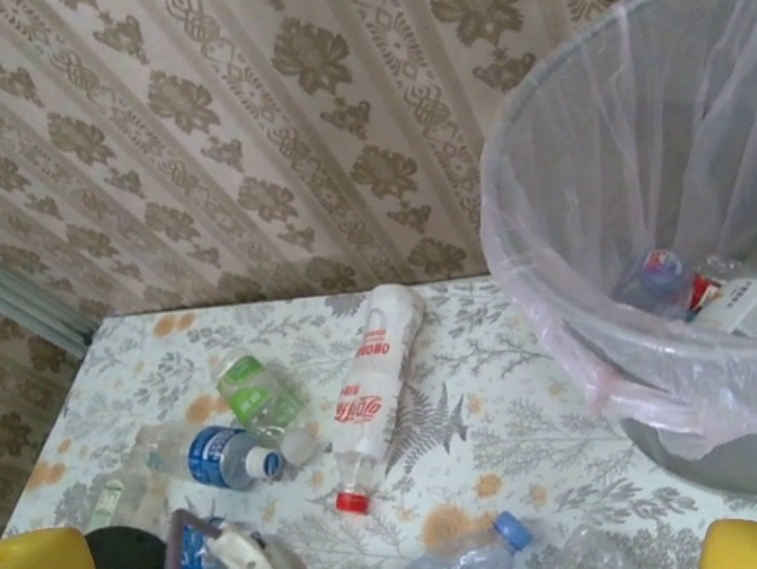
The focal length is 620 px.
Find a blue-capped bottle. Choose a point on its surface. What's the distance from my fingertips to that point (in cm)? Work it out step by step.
Where the fingertips would meet: pixel (397, 553), depth ~ 9.3 cm
Blue-capped bottle: pixel (215, 455), depth ~ 62.7 cm
Ahead = object depth - fingertip depth = 62.7 - 9.3 = 53.4 cm
Right of the fingertips ~ -17.9 cm
Down from the fingertips ~ 10.2 cm
Distance = sqrt(ahead**2 + right**2 + down**2) = sqrt(53.4**2 + (-17.9)**2 + 10.2**2) = 57.2 cm
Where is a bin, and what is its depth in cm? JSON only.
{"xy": [710, 120], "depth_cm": 42.5}
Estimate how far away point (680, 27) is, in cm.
37.9
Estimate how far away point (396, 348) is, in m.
0.618
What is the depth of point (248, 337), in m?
0.790
